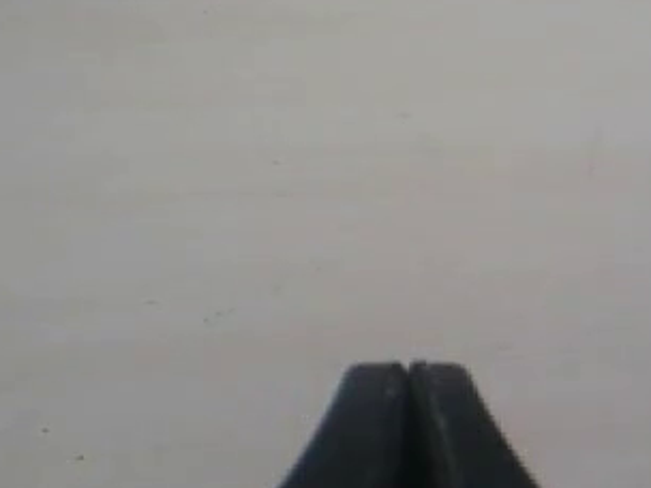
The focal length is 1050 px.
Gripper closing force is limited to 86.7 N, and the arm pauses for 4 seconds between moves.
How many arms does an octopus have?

An octopus has eight arms.

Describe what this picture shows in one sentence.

A dark two-fingered gripper is seen from above over a plain, pale surface with a few small dark specks and faint marks.

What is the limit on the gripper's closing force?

The closing force is limited to 86.7 N.

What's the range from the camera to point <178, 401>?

roughly 35.6cm

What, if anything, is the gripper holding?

The gripper doesn't appear to be holding anything.

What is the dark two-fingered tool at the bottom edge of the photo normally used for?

Grasping and moving objects

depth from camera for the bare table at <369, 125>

roughly 48.2cm

